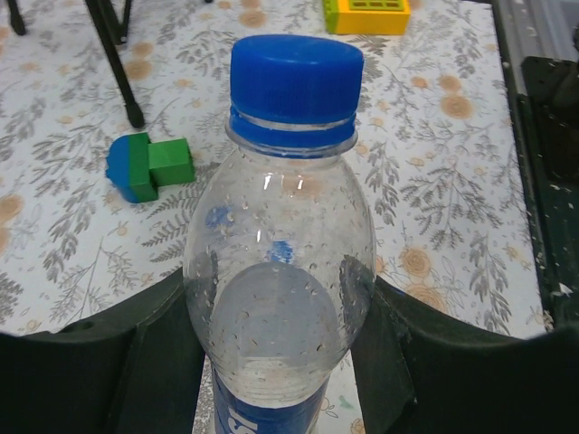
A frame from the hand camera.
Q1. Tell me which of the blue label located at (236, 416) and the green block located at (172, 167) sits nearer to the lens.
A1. blue label

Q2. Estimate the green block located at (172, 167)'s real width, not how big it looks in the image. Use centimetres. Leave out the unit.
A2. 4.2

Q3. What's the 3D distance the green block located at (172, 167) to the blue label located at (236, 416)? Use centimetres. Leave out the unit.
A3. 27.0

